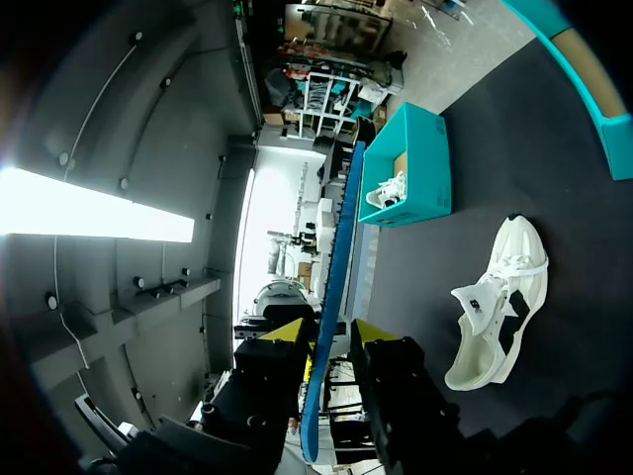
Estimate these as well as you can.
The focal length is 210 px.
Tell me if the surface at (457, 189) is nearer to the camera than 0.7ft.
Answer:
No.
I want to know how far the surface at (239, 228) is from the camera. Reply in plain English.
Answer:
The distance between the lens and the surface at (239, 228) is 14.9ft.
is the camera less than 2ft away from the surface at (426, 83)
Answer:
No.
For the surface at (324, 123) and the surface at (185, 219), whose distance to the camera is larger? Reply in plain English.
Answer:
Checking the surface at (324, 123) against the surface at (185, 219), the farther from the camera turns out to be the surface at (324, 123).
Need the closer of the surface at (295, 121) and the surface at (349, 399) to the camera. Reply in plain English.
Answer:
Comparing the surface at (295, 121) and the surface at (349, 399), the smaller distance from the camera belongs to the surface at (349, 399).
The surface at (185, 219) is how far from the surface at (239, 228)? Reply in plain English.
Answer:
Taking depth into account, the surface at (239, 228) and the surface at (185, 219) are 8.6ft apart.
